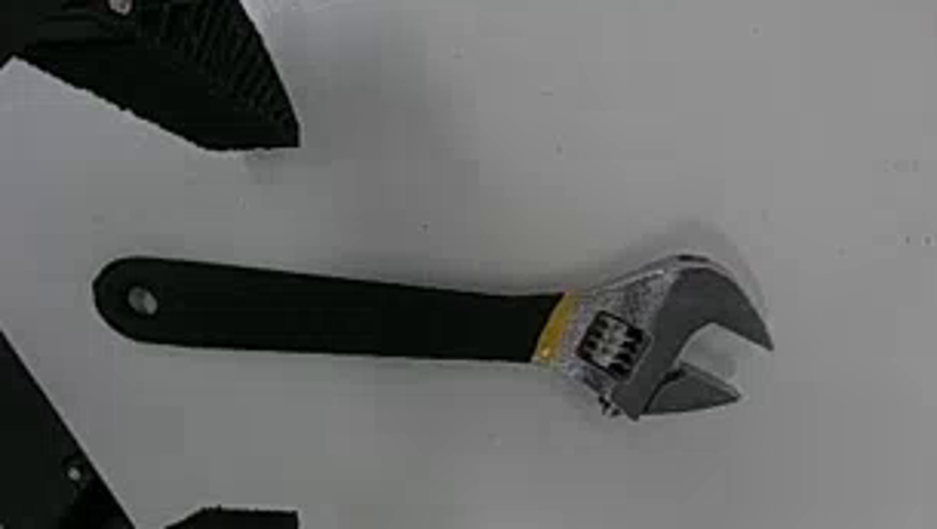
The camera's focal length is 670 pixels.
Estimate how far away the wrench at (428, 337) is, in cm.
19.5
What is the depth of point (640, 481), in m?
0.216
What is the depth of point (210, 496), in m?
0.215
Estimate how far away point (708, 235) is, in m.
0.192
